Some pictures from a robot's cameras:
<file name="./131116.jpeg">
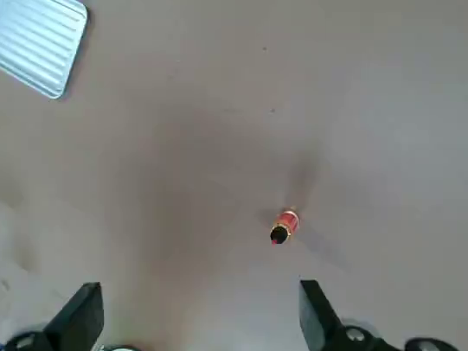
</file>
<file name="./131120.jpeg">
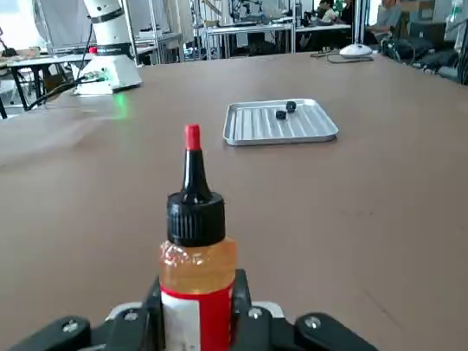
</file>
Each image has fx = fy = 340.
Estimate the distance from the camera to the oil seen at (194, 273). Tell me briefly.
It's roughly 115 millimeters from the lens.
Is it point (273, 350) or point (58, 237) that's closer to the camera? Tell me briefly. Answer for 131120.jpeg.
Point (273, 350).
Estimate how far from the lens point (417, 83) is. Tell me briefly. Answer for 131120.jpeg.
Around 914 millimeters.
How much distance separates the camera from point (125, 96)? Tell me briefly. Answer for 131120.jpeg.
About 1040 millimeters from the camera.
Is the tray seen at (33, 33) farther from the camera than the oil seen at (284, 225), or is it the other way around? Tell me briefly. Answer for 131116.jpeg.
The tray, by depth.
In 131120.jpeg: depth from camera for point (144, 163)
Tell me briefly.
Somewhere near 530 millimeters.
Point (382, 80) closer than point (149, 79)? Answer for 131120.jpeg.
Yes
